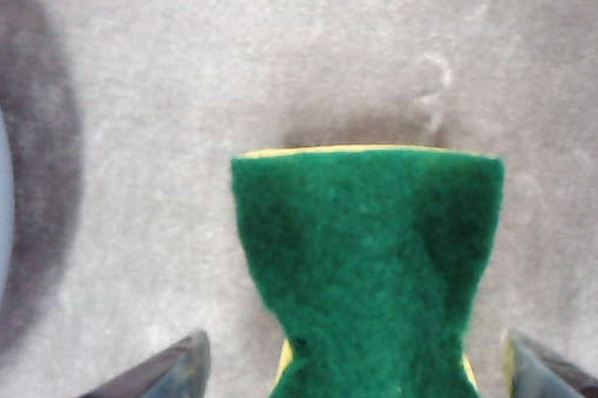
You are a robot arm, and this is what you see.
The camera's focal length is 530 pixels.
- How should the TCP move vertically in its camera image, up or down, to point straight at the sponge?
- In the wrist camera image, pointing straight at the sponge requires the gripper to move up.
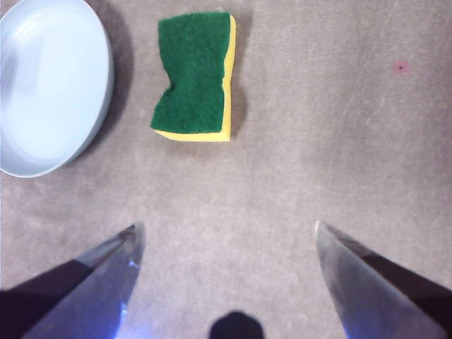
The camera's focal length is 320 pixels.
- How should the TCP move vertically in its camera image, up or down, to point straight at the sponge?
- In the wrist camera image, pointing straight at the sponge requires the gripper to move up.
